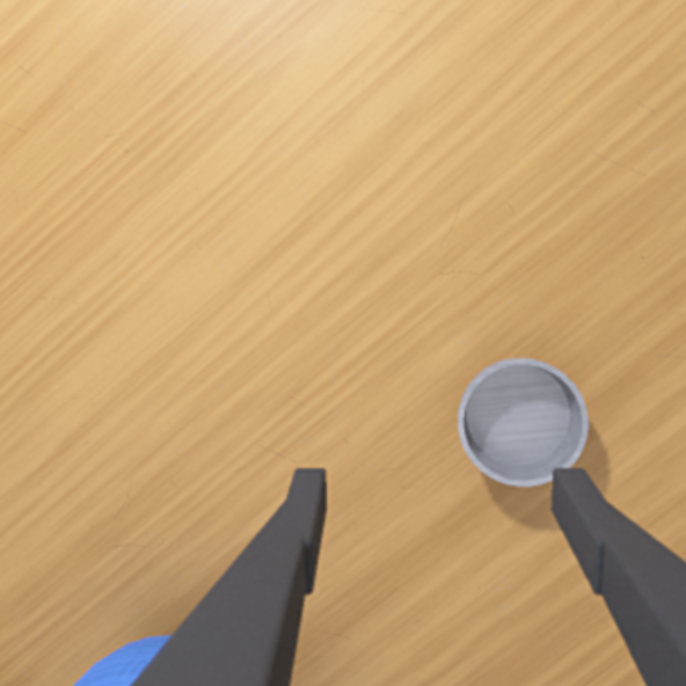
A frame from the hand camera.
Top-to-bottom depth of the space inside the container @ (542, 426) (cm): 1.3
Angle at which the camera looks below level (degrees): 80
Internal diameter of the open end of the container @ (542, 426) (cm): 3.6
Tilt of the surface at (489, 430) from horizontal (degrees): 0
